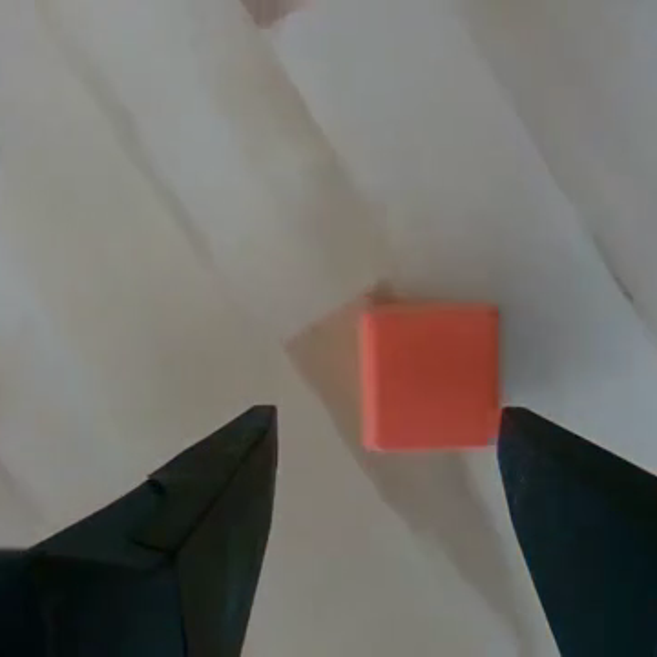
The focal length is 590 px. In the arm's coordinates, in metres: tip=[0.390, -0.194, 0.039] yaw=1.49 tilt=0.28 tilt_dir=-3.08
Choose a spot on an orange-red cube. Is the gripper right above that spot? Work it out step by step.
Orange-red cube: pixel (427, 340)
Where the gripper would land: (394, 409)
Error right in the picture ≈ 0.007 m
Error up in the picture ≈ 0.016 m
Picture right, in the arm's axes = (cos(yaw), sin(yaw)) = (cos(1.49), sin(1.49)) = (0.081, 0.997)
Picture up, in the arm's axes = (-sin(yaw), cos(yaw)) = (-0.997, 0.081)
Move = error right × picture right + error up × picture up = 0.007 × (0.081, 0.997) + 0.016 × (-0.997, 0.081) = (-0.015, 0.008) m
Target = tip + move = (0.390, -0.194) + (-0.015, 0.008) = (0.375, -0.186) m
Distance to move = √((-0.015)² + 0.008²) = 0.017 m
Lined up (within 0.02 m)? 0.017 < 0.02, so yes
